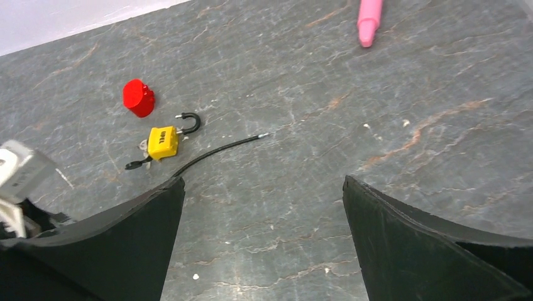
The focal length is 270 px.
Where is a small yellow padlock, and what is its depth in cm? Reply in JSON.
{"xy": [163, 138], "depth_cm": 40.2}
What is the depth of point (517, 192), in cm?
27.8
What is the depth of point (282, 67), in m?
0.434
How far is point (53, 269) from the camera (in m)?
0.058
